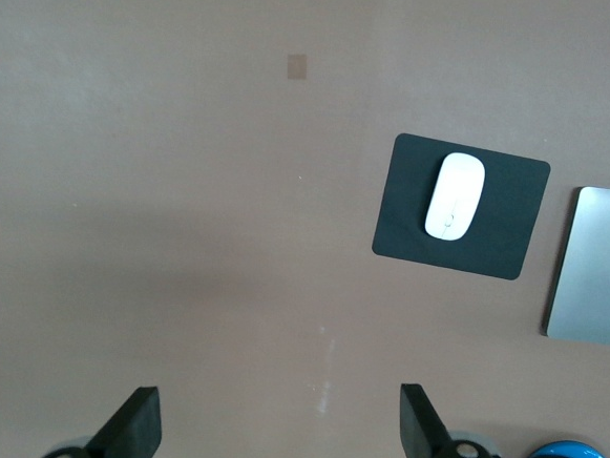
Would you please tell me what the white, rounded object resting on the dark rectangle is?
A computer mouse
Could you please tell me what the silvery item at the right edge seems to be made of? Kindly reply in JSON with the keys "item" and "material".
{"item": "silvery item at the right edge", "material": "metal"}
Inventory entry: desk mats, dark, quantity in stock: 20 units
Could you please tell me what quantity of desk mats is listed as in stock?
20 units
Say the depth of the point at <89, 54>. I need it in mm. Roughly is fine. Write numbers in words.
Five hundred fifteen millimetres.
Please tell me the depth of the mouse at <455, 195> as seen from the camera. I need it in mm. Roughly is fine. Write numbers in words.
Five hundred sixteen millimetres.
Not the pixel distance, the real one: how far is the mouse at <455, 195> from the point at <89, 54> (mm)? Roughly is fine. Write numbers in words.
Four hundred ninety-five millimetres.
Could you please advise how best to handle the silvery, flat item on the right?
Grip its edges gently; avoid scratching or dropping it.
Could you estimate how far the point at <439, 212> is from the camera (mm)? Roughly is fine. Write numbers in words.
Five hundred twenty-one millimetres.
